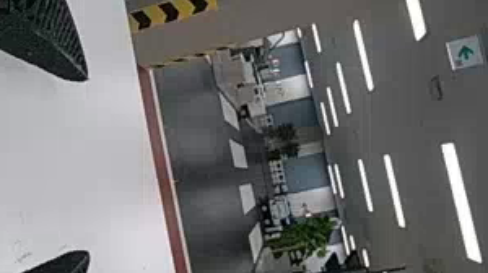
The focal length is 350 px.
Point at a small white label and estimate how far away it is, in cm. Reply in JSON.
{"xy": [466, 54], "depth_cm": 272.5}
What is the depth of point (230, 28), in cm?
257.2
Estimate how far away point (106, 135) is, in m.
0.474
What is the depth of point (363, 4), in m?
2.614
